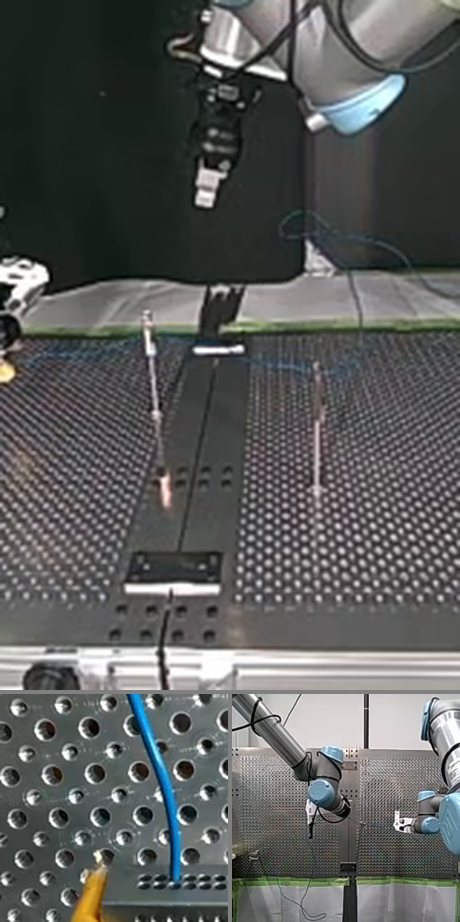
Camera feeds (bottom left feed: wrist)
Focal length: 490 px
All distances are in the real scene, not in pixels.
Compute the norm of the vector from the spot at (199,900) to the spot at (206,727). A rough figure will do. Don't use digits.
Answer:
Eleven centimetres.
is the spot at (58,722) more distant from the lens than the connector at pixel (189,893)
Answer:
Yes.
Compute the norm of the vector from the connector at pixel (189,893) to the spot at (30,883). A rough figure will do. Don't use digits.
Answer:
Fourteen centimetres.
How far back from the lens is the spot at (163,734)? A rough figure will do. Don't use digits.
Answer:
Twenty-one centimetres.
Quick check: how far is the spot at (220,798) from the spot at (125,719)? A rough figure will do. Don't use digits.
Answer:
Five centimetres.
The spot at (163,734) is how far from the spot at (58,722)? A rough figure will do. Don't use digits.
Answer:
Five centimetres.
Is the spot at (220,798) nearer the camera than the spot at (199,900), or is it the reverse?
Answer:
The spot at (199,900).
